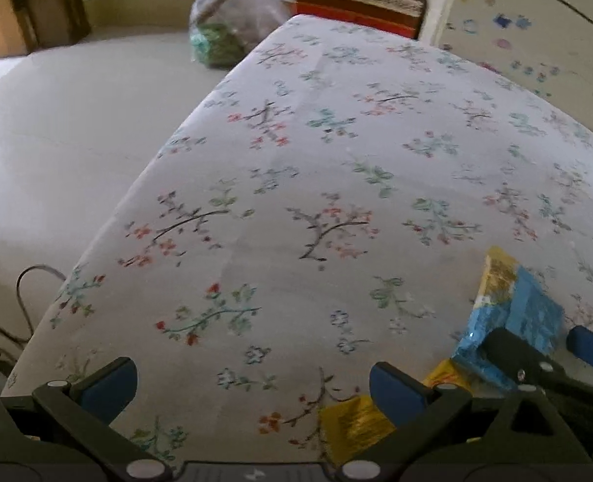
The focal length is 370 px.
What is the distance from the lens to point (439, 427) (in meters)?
0.07

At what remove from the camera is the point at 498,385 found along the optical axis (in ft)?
0.51

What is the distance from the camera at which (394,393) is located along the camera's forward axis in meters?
0.11

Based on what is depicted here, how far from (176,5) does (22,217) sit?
2.425 feet

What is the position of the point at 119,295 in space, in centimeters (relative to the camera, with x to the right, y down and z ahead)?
(-9.4, 2.8, 17.8)

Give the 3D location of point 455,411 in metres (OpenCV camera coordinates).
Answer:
(0.041, 0.041, 0.078)

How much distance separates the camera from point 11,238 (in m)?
0.49

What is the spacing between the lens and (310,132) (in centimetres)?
26.1

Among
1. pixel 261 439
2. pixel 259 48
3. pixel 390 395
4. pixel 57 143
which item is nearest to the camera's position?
pixel 390 395

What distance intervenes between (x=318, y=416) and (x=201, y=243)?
0.11 metres

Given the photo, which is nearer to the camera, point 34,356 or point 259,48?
point 34,356

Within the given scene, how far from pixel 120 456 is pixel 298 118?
25.6 cm

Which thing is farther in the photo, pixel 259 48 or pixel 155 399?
pixel 259 48

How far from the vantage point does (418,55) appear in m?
0.36

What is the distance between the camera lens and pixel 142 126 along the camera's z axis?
657 millimetres

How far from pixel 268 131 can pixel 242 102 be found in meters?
0.04

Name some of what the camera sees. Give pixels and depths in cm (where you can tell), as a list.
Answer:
- clear bag (228, 24)
- blue packet (517, 319): 17.2 cm
- cable (24, 310)

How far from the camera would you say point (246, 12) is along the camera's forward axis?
2.313ft
